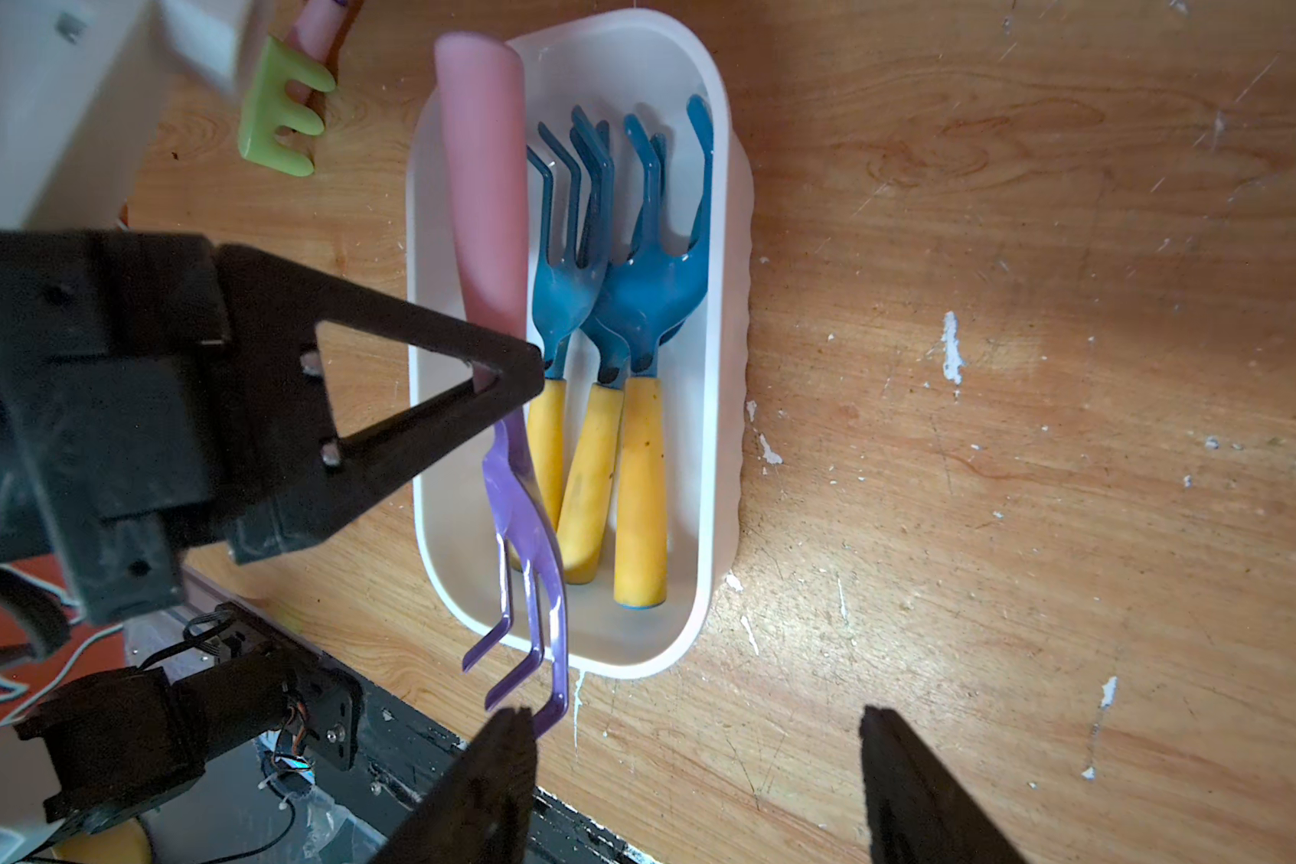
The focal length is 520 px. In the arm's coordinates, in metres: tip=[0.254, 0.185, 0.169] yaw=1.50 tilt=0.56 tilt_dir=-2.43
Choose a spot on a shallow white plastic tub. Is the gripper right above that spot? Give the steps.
Shallow white plastic tub: pixel (623, 62)
Going straight down, the gripper lands at: (849, 540)
Gap right in the picture ~ -0.086 m
Gap up in the picture ~ 0.187 m
Picture right, in the arm's axes = (cos(yaw), sin(yaw)) = (cos(1.50), sin(1.50)) = (0.071, 0.997)
Picture up, in the arm's axes = (-sin(yaw), cos(yaw)) = (-0.997, 0.071)
Move = gap right * picture right + gap up * picture up = -0.086 * (0.071, 0.997) + 0.187 * (-0.997, 0.071) = (-0.193, -0.072) m
Goal = tip + move = (0.254, 0.185) + (-0.193, -0.072) = (0.061, 0.113) m
Length of the move = sqrt((-0.193)**2 + (-0.072)**2) = 0.206 m
Lined up (within 0.02 m)? 0.206 >= 0.02, so no
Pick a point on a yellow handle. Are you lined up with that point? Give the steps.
Yellow handle: pixel (643, 457)
Going straight down, the gripper lands at: (849, 540)
Gap right in the picture ~ -0.090 m
Gap up in the picture ~ 0.035 m
Picture right, in the arm's axes = (cos(yaw), sin(yaw)) = (cos(1.50), sin(1.50)) = (0.071, 0.997)
Picture up, in the arm's axes = (-sin(yaw), cos(yaw)) = (-0.997, 0.071)
Move = gap right * picture right + gap up * picture up = -0.090 * (0.071, 0.997) + 0.035 * (-0.997, 0.071) = (-0.041, -0.087) m
Goal = tip + move = (0.254, 0.185) + (-0.041, -0.087) = (0.213, 0.098) m
Length of the move = sqrt((-0.041)**2 + (-0.087)**2) = 0.096 m
Lined up (within 0.02 m)? 0.096 >= 0.02, so no
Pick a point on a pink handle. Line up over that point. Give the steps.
Pink handle: pixel (480, 68)
Going straight down, the gripper lands at: (849, 540)
Gap right in the picture ~ -0.090 m
Gap up in the picture ~ 0.149 m
Picture right, in the arm's axes = (cos(yaw), sin(yaw)) = (cos(1.50), sin(1.50)) = (0.071, 0.997)
Picture up, in the arm's axes = (-sin(yaw), cos(yaw)) = (-0.997, 0.071)
Move = gap right * picture right + gap up * picture up = -0.090 * (0.071, 0.997) + 0.149 * (-0.997, 0.071) = (-0.155, -0.079) m
Goal = tip + move = (0.254, 0.185) + (-0.155, -0.079) = (0.099, 0.106) m
Length of the move = sqrt((-0.155)**2 + (-0.079)**2) = 0.174 m
Lined up before the move (within 0.02 m)? 0.174 >= 0.02, so no
